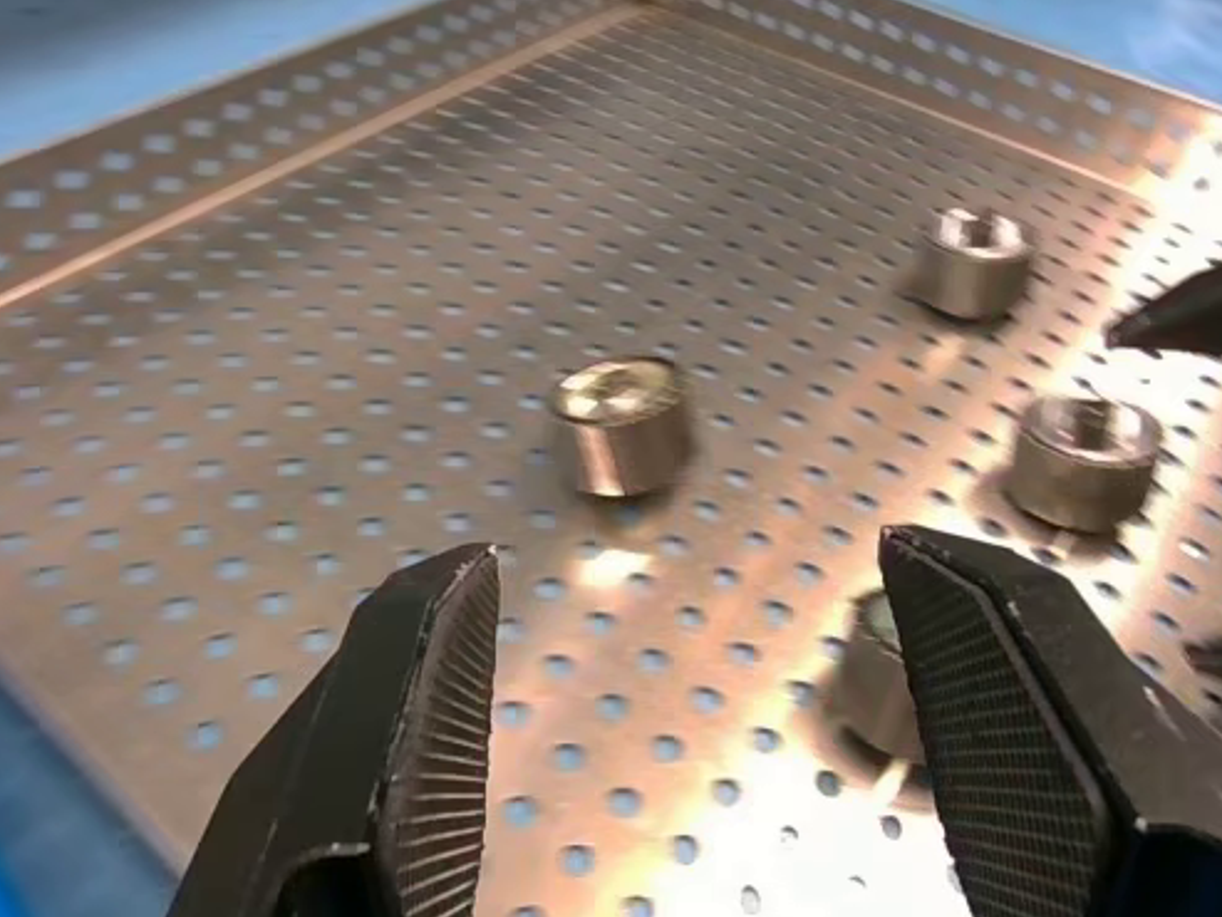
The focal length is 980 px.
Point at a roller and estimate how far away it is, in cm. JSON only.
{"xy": [620, 429], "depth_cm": 24.0}
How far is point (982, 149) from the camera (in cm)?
38.9
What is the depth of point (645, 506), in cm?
24.9
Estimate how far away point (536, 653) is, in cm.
21.5
